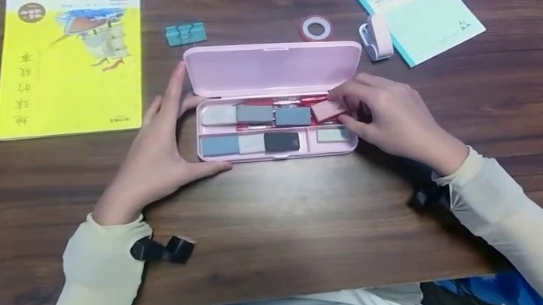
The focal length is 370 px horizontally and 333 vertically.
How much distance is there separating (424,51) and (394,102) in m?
0.17

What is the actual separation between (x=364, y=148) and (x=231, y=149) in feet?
0.56

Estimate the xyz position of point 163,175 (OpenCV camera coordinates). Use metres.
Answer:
(-0.115, 0.027, 0.421)

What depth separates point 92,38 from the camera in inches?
19.81

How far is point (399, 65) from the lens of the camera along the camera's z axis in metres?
0.51

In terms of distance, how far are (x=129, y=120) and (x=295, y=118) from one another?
20.9 cm

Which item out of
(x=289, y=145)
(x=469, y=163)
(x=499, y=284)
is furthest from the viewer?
(x=499, y=284)

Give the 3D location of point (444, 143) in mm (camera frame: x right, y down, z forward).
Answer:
(187, -11, 390)

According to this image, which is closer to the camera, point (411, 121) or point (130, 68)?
point (411, 121)

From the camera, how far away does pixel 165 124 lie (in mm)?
422

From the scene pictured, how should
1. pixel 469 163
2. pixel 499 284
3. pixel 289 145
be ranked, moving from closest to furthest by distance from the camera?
pixel 469 163 → pixel 289 145 → pixel 499 284

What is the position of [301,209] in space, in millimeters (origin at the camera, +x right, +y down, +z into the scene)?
(38, 77, 473)

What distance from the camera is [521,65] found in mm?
516

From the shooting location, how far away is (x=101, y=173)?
48.7cm

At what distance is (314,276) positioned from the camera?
457 mm

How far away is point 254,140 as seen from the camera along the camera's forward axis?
478 mm

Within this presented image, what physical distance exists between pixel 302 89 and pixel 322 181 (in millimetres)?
136

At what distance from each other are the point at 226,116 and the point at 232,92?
36 mm

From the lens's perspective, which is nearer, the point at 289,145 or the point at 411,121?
the point at 411,121

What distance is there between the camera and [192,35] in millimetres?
495

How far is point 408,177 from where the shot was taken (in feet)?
1.59

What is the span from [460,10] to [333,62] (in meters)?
0.25
